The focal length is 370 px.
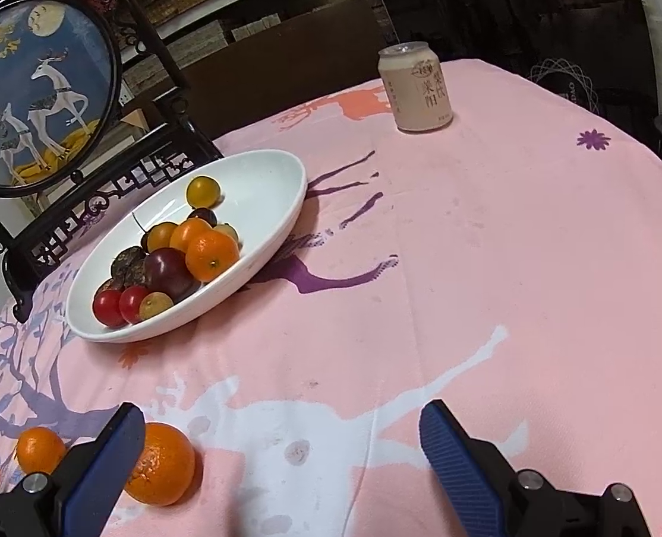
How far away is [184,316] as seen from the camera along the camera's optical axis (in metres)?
0.220

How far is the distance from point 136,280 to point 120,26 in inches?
14.71

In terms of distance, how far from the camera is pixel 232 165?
15.38 inches

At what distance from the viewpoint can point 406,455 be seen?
13.9cm

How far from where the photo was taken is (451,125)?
0.352 meters

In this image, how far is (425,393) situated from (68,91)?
538 mm

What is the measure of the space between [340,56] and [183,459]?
1.125 m

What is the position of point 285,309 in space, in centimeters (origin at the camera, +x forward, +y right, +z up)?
(23.2, -2.9, -2.6)

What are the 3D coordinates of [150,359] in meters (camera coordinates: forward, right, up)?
(0.235, -0.130, -0.064)

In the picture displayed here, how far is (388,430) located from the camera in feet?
0.494

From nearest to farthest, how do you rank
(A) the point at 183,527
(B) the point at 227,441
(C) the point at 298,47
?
(A) the point at 183,527
(B) the point at 227,441
(C) the point at 298,47

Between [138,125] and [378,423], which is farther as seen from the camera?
[138,125]

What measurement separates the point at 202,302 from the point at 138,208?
0.807ft

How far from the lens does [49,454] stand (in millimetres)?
156

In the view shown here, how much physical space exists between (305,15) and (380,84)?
0.617m

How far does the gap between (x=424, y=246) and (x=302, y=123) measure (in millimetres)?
350

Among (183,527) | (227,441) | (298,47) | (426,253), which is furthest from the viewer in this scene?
(298,47)

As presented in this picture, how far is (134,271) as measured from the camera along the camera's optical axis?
0.276 m

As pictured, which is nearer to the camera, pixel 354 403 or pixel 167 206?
pixel 354 403

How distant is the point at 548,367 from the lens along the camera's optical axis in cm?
14.3

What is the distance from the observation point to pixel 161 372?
0.728 feet

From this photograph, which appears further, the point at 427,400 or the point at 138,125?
the point at 138,125

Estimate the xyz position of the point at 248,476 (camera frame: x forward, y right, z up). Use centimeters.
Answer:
(15.2, -3.8, -10.0)
